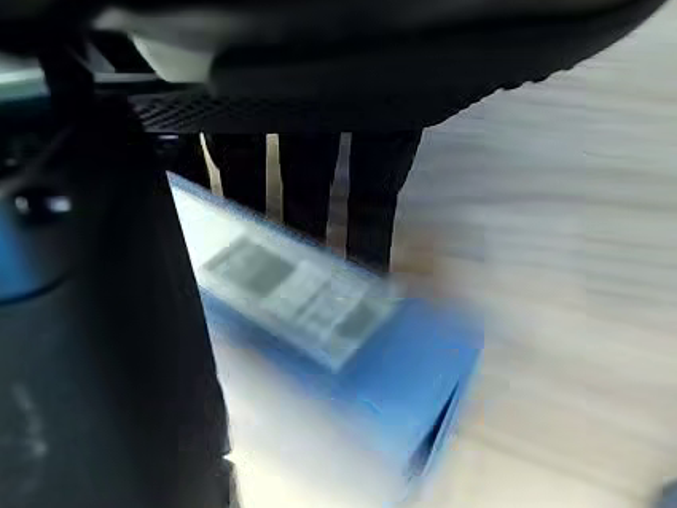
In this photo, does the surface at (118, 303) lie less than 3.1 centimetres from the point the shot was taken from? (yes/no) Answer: no
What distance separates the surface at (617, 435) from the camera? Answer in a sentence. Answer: From the lens, the surface at (617, 435) is about 24.9 centimetres away.
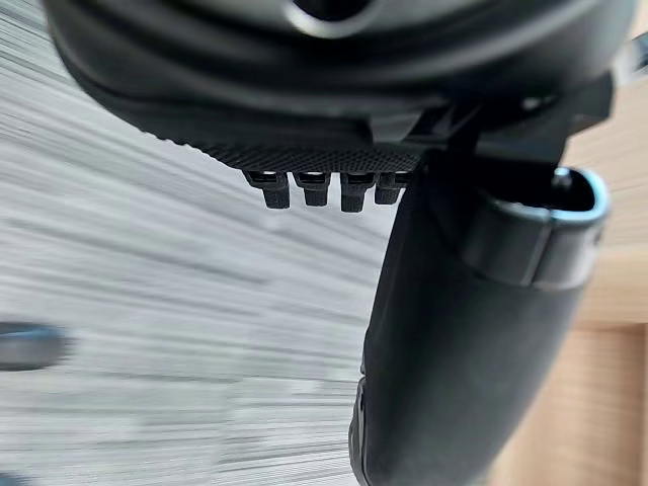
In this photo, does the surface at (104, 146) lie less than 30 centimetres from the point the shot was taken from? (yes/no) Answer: no
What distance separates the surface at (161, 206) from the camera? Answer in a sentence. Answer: From the lens, the surface at (161, 206) is about 60.0 centimetres away.
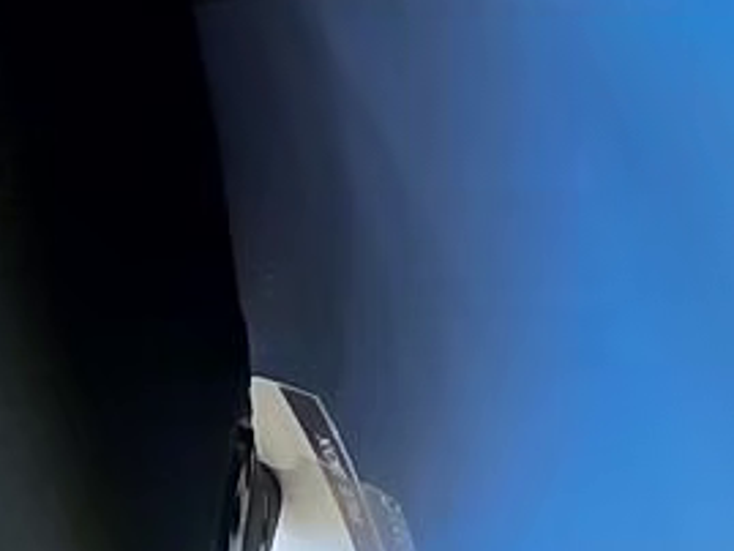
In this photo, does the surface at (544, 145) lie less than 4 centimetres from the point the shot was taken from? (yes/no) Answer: no
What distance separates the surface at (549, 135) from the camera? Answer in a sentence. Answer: From the lens, the surface at (549, 135) is about 6.2 centimetres away.
